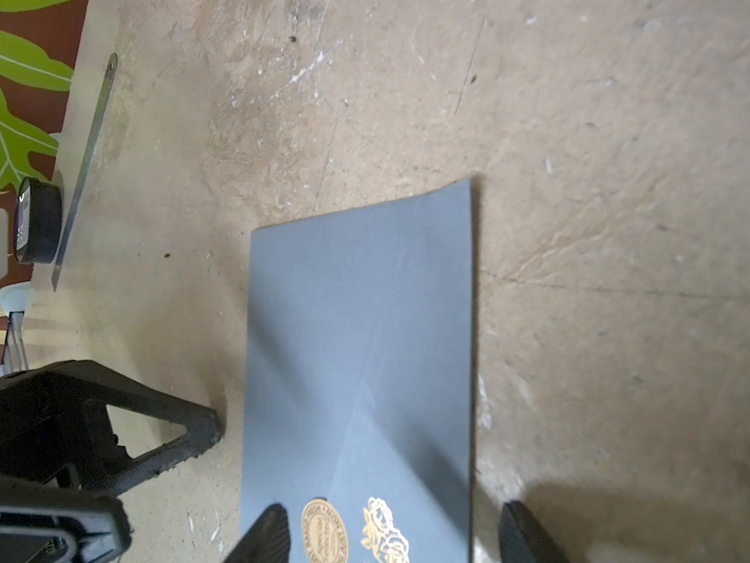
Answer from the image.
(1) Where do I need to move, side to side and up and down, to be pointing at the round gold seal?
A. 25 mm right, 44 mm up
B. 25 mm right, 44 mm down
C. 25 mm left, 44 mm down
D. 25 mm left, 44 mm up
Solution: C. 25 mm left, 44 mm down
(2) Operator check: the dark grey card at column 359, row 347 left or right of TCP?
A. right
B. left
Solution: B. left
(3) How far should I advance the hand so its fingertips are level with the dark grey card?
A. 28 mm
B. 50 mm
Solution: B. 50 mm
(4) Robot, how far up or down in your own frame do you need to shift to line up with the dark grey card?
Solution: 18 mm up
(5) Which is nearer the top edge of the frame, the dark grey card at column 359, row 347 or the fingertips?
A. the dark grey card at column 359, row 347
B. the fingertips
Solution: A. the dark grey card at column 359, row 347
